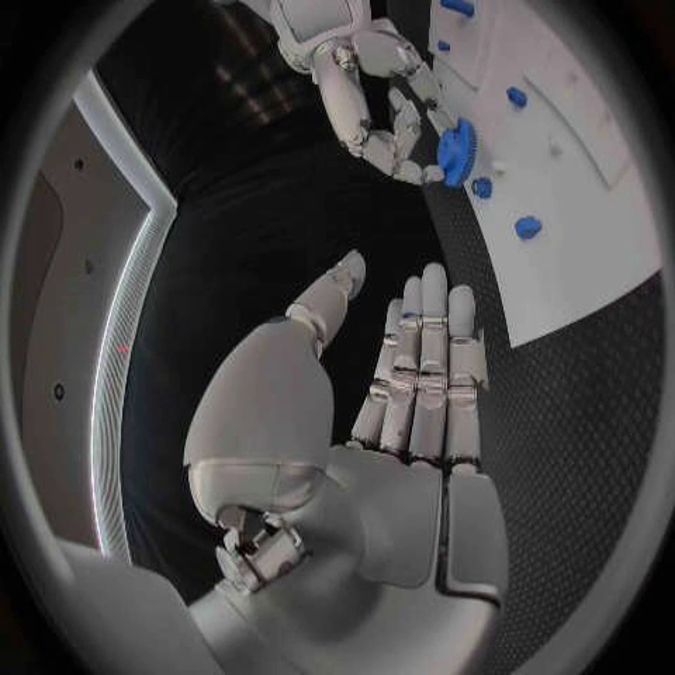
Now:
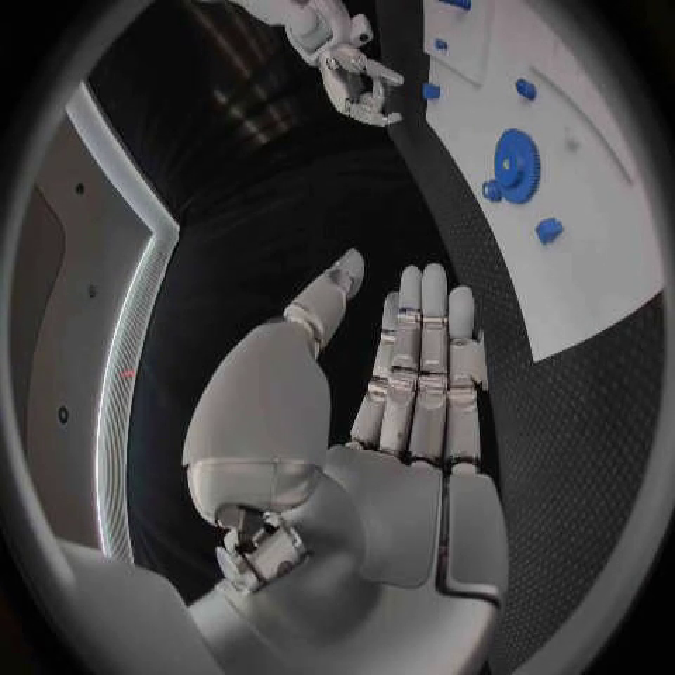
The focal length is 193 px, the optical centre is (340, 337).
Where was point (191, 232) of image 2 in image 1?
[190, 208]
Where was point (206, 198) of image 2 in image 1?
[205, 176]
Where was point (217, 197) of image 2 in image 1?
[217, 175]
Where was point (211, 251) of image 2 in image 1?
[210, 228]
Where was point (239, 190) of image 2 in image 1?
[240, 169]
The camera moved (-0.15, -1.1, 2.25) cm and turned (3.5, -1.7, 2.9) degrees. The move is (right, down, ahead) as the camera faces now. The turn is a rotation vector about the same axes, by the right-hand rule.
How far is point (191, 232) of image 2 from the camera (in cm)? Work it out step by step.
In image 1: (190, 208)
Lens distortion: too large to triangulate
Depth ≈ 134.4 cm
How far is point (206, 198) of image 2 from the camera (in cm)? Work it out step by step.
In image 1: (205, 176)
Lens distortion: too large to triangulate
Depth ≈ 129.8 cm
